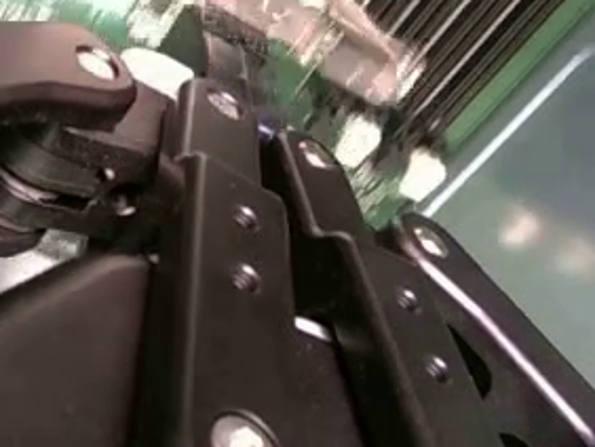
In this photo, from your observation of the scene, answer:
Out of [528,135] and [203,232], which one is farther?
[528,135]

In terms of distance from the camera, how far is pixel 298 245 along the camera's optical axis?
0.118 meters

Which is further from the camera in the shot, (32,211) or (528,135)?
(528,135)

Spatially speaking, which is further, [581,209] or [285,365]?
[581,209]

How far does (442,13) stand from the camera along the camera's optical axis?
0.660 feet

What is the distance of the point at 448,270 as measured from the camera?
12.8cm

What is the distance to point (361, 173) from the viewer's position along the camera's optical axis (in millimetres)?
231

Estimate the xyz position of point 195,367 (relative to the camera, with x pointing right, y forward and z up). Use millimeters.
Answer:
(-9, 73, -13)

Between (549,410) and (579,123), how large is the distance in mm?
104

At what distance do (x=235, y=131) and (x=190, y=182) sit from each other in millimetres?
27

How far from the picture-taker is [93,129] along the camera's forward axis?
113 millimetres

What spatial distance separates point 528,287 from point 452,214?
0.039m

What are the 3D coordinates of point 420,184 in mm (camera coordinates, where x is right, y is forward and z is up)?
(29, 213, 10)

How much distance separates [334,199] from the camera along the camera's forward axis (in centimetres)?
12.8

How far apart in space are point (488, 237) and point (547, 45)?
48 mm

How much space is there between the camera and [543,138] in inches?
8.24

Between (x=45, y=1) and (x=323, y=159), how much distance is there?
0.292 feet

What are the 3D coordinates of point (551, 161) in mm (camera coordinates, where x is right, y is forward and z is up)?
(58, 204, 14)

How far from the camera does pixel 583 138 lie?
0.198 m

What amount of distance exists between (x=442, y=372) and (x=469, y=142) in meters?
0.137

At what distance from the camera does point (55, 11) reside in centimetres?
19.0

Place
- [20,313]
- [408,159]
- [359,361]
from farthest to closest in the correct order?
1. [408,159]
2. [359,361]
3. [20,313]

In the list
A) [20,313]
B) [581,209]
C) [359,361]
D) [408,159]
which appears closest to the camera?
[20,313]
